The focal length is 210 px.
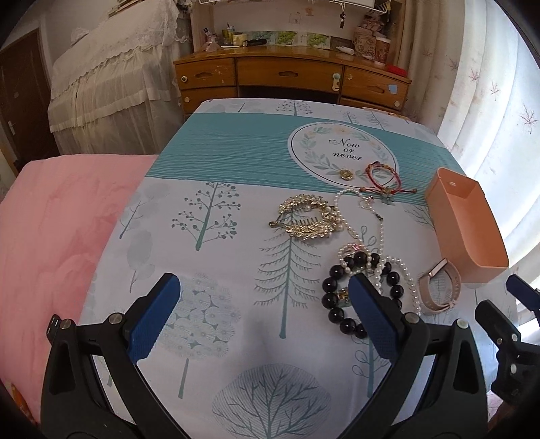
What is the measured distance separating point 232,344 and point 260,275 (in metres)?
0.073

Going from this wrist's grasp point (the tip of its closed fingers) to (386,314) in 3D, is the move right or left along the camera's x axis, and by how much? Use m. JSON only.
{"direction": "right", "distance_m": 0.052}

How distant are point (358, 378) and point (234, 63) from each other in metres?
1.076

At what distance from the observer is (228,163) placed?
0.301 meters

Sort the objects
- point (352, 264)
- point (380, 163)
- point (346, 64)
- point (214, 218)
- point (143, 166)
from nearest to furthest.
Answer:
point (352, 264) → point (214, 218) → point (380, 163) → point (143, 166) → point (346, 64)

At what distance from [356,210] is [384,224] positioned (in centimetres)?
4.0

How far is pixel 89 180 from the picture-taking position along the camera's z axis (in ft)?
1.617

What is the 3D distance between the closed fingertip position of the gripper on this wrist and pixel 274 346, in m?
0.084

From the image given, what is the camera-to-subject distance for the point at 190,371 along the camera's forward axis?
0.133 m

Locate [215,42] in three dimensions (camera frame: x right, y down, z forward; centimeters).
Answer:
(-27.4, -94.1, 84.7)

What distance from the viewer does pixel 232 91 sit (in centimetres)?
88.4

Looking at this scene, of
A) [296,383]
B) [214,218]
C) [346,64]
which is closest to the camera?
[296,383]

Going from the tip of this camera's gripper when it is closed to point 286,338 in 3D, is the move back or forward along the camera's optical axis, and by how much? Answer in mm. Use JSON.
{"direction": "forward", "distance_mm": 24}

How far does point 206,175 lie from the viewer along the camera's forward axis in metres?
0.287

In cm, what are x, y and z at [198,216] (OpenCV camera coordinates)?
(-8.0, 0.6, 24.0)

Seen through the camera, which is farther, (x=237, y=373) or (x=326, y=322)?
(x=326, y=322)

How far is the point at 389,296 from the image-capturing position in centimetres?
17.0

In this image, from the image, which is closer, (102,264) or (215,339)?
(215,339)

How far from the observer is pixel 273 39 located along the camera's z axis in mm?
1016

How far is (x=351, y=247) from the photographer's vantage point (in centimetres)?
20.8

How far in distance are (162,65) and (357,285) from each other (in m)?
1.251

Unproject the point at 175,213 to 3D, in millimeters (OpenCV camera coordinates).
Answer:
(-112, 2, 244)

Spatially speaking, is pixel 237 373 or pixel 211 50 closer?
pixel 237 373

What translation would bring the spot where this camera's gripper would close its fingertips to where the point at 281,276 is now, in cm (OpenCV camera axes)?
(1.6, 2.7, 6.2)

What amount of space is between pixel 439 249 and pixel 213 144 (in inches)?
15.27

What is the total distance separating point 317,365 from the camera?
0.137 metres

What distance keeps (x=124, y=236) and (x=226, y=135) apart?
242 mm
